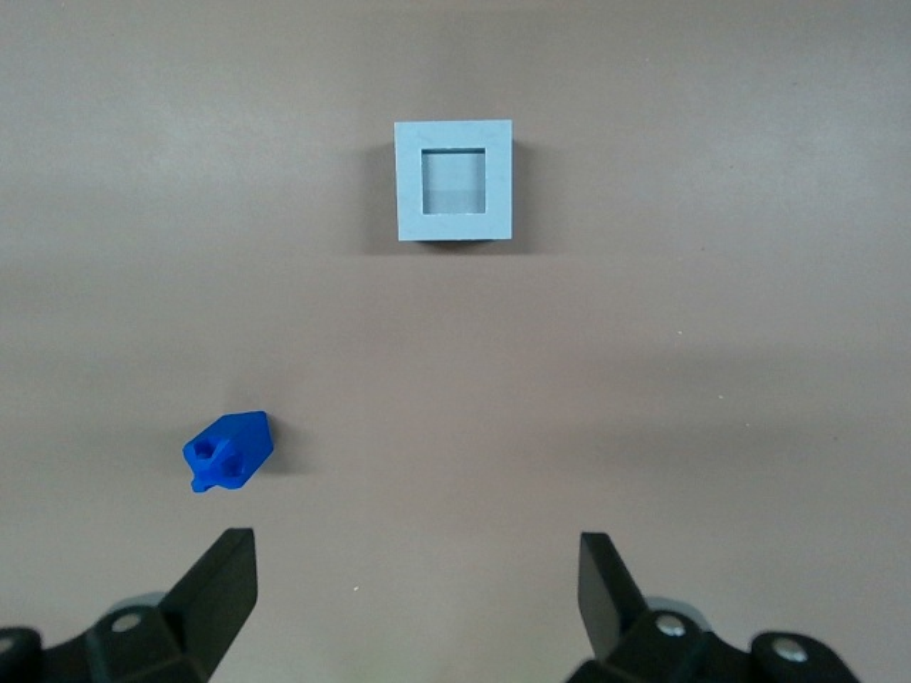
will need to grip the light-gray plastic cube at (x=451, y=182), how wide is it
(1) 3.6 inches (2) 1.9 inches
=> (1)
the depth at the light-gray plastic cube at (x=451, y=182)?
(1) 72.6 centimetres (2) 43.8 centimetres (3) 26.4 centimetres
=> (2)
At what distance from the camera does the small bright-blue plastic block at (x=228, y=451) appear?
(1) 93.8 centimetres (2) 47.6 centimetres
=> (2)
